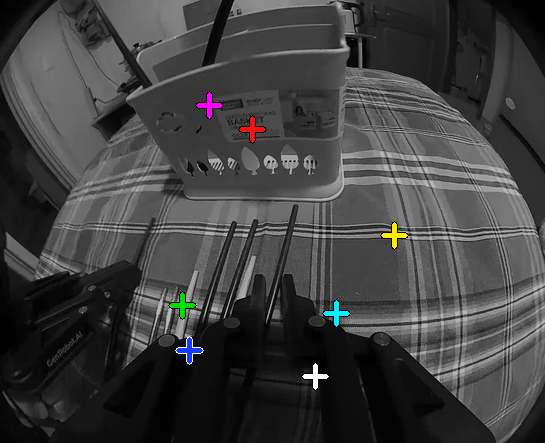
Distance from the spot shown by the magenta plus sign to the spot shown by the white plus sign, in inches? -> 6.5 inches
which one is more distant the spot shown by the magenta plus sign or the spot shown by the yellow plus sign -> the spot shown by the yellow plus sign
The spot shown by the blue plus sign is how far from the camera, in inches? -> 2.6 inches
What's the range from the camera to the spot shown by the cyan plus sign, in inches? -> 4.4 inches
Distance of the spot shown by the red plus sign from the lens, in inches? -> 4.6 inches
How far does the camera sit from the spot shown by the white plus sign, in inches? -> 3.7 inches
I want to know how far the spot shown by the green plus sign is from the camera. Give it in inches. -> 5.2 inches
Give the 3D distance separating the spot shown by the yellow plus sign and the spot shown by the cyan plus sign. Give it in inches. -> 2.7 inches
